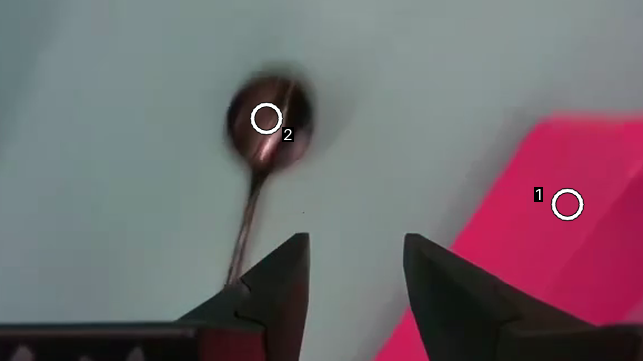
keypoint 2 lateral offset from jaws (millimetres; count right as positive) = -35
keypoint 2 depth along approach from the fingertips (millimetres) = 58
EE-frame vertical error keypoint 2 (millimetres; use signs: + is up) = 30
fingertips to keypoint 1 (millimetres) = 108
